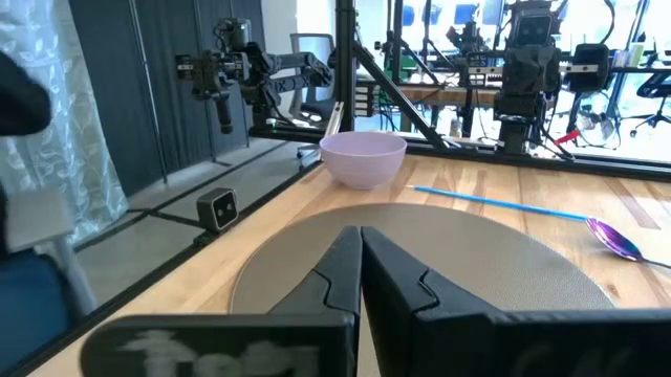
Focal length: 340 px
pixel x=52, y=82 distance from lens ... 1.72 m
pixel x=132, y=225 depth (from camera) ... 2.16 m
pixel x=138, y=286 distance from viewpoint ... 0.36 m
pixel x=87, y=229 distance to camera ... 2.01 m
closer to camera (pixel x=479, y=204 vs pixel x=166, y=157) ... Pixel x=479, y=204
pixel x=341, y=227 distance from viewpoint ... 0.47 m
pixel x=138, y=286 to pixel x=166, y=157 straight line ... 2.63 m
